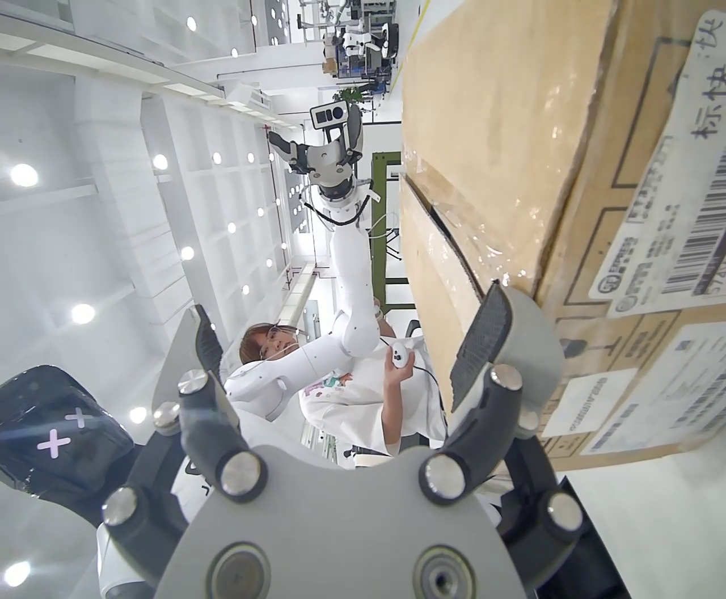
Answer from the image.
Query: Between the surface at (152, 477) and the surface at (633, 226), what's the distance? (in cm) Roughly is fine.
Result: About 14 centimetres.
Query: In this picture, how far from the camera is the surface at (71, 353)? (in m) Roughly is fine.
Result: About 3.34 metres.
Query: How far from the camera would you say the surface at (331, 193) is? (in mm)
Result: About 486 millimetres.
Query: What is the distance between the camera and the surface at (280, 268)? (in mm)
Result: About 7670 millimetres.
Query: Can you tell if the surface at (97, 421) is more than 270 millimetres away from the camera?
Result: Yes.
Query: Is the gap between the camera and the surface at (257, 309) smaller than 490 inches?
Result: Yes.
